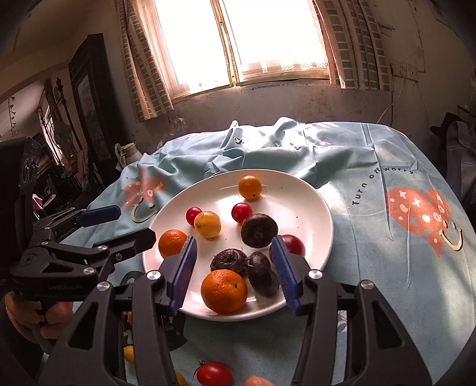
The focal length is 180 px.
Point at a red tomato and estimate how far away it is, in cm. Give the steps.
Location: (242, 210)
Edges: (233, 218), (249, 205)
Span in pixels = √((249 - 233)² + (218 - 205)²) = 21 px
Real span ≈ 2.8 cm
Depth = focal length · real span / span in pixels = 180 · 2.8 / 21 = 24.0 cm
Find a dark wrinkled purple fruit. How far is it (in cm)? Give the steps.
Location: (260, 228)
Edges: (242, 240), (275, 221)
Span in pixels = √((275 - 242)² + (240 - 221)²) = 38 px
Real span ≈ 4.3 cm
Depth = focal length · real span / span in pixels = 180 · 4.3 / 38 = 20.4 cm
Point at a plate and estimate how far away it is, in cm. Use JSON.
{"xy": [300, 210], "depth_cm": 25.1}
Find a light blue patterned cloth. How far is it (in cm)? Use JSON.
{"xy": [371, 196], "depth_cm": 22.9}
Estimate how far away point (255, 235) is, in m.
0.204
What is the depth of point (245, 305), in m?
0.150
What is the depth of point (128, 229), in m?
0.318
